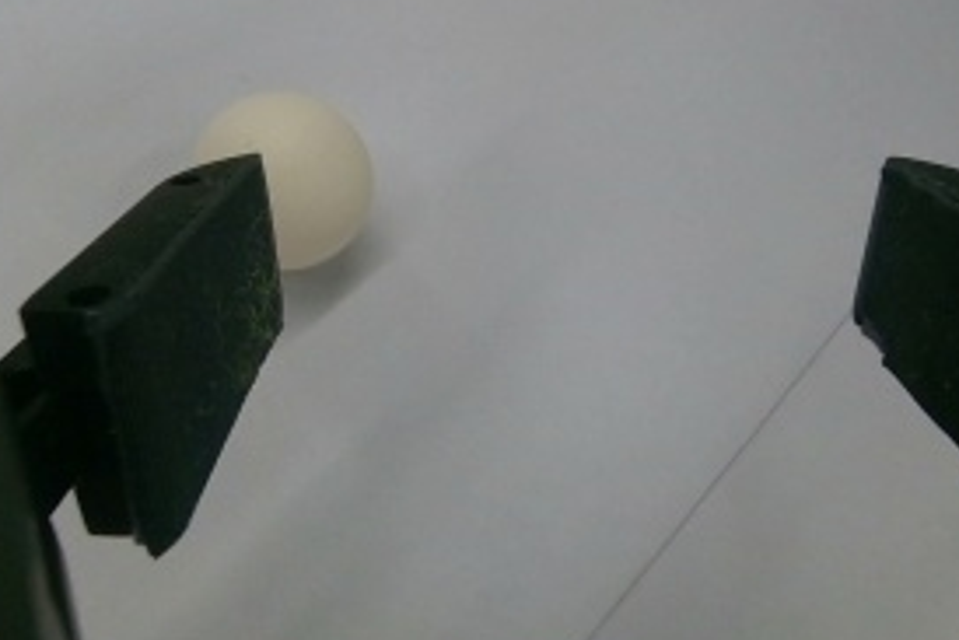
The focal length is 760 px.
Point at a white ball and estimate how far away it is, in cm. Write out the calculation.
Position in the image: (288, 127)
Endpoints: (242, 101), (349, 239)
Apparent size = sqrt((349 - 242)^2 + (239 - 101)^2) = 175 px
True size: about 3.7 cm
Depth = focal length * true size / apparent size = 760 * 3.7 / 175 = 16.1 cm
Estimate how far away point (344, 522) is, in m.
0.163
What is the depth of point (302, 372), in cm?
17.5
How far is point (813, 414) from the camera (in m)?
0.200
